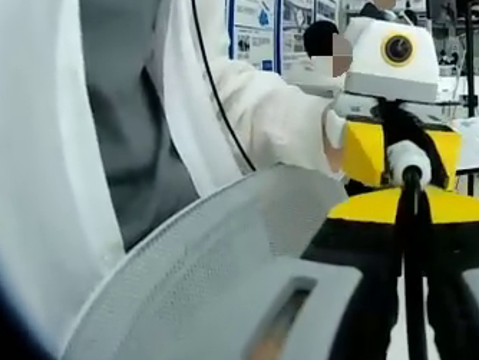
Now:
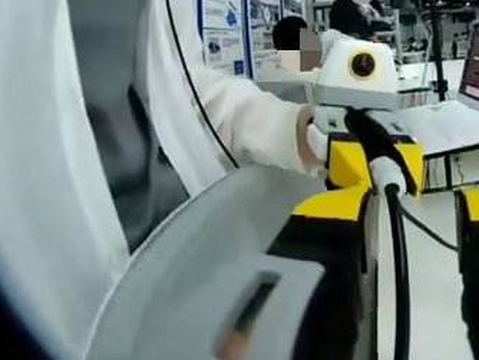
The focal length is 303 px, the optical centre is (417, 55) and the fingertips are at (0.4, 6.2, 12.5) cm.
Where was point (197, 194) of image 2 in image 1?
[208, 195]
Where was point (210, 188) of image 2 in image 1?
[223, 190]
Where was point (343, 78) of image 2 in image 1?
[375, 63]
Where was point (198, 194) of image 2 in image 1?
[210, 195]
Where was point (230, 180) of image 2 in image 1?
[247, 181]
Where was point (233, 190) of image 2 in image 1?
[249, 191]
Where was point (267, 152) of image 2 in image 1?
[289, 148]
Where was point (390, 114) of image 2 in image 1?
[427, 106]
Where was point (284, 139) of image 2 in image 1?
[309, 135]
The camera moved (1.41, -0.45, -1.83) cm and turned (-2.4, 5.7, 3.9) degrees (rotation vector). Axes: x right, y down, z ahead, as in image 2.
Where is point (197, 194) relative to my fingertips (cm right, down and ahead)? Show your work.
Match in image 1: (208, 195)
Lens distortion: too large to triangulate
Depth by eye: about 22.0 cm
Right of the camera: about -22.2 cm
Down from the camera: about 14.0 cm
Offset = (right, down, depth) - fingertips = (-22.2, 14.0, 22.0) - (0.4, 6.2, 12.5) = (-22.6, 7.8, 9.5) cm
Between the fingers? no
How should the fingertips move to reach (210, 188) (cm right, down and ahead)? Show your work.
Match in image 1: (223, 190)
Lens distortion: too large to triangulate
Depth by eye: about 22.2 cm
Right of the camera: about -20.2 cm
Down from the camera: about 13.0 cm
Offset = (right, down, depth) - fingertips = (-20.2, 13.0, 22.2) - (0.4, 6.2, 12.5) = (-20.6, 6.8, 9.7) cm
Between the fingers? no
